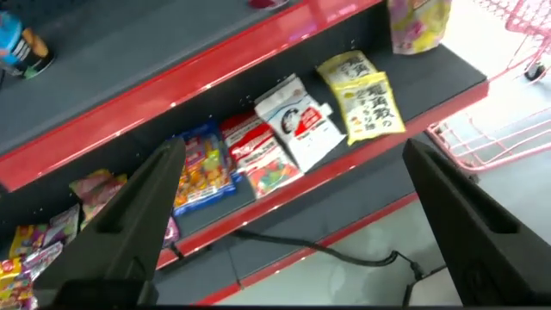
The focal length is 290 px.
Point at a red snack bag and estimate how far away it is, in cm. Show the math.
Location: (264, 164)
Edges: (237, 164), (276, 140)
Span in the image = sqrt((276 - 237)^2 + (164 - 140)^2) = 46 px
Actual span: about 11.3 cm
Distance from the camera = focal length * actual span / span in the image = 290 * 11.3 / 46 = 71.2 cm
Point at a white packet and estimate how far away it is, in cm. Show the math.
Location: (287, 108)
Edges: (279, 137), (319, 106)
Span in the image = sqrt((319 - 279)^2 + (137 - 106)^2) = 51 px
Actual span: about 12.7 cm
Distance from the camera = focal length * actual span / span in the image = 290 * 12.7 / 51 = 72.2 cm
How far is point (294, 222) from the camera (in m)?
1.050
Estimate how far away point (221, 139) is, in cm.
78.3
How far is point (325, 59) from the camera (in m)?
0.818
